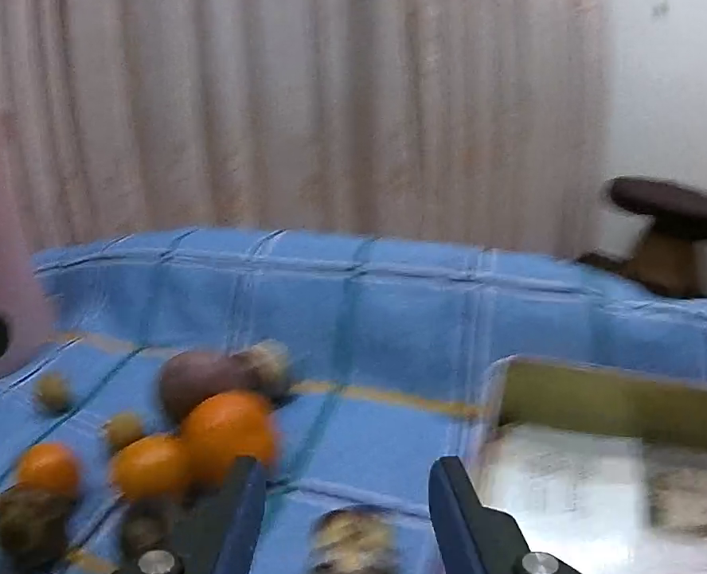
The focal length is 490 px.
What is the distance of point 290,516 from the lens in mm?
202

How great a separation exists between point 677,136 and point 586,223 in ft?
2.182

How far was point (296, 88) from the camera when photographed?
1114 mm

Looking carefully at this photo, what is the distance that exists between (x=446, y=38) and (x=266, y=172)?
70.3 centimetres

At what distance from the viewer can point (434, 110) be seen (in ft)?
4.516

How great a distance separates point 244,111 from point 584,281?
98.9 cm

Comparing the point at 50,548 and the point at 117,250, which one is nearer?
the point at 50,548

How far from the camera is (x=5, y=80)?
2.226 ft

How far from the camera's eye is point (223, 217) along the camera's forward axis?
1.130 metres

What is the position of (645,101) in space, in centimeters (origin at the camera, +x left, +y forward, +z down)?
(-139.6, 193.7, -93.4)

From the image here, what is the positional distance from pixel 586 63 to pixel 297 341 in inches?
85.74

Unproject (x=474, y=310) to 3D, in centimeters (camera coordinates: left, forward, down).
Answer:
(-7.2, 28.4, 1.3)

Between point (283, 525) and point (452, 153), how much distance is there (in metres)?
1.448

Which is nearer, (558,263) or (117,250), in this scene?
(558,263)

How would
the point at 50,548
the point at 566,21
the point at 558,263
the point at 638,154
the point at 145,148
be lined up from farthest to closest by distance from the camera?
the point at 638,154 > the point at 566,21 > the point at 145,148 > the point at 558,263 > the point at 50,548

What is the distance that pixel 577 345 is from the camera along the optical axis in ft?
0.843

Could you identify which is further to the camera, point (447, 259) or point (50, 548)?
point (447, 259)

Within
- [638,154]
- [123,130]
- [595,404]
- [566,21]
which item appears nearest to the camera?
[595,404]

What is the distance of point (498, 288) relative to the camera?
287 millimetres

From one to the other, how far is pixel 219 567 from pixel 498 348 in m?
0.225

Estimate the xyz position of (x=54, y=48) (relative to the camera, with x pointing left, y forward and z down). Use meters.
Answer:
(0.561, 0.729, -0.476)

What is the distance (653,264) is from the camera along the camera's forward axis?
5.540 ft

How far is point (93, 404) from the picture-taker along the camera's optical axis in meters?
0.278
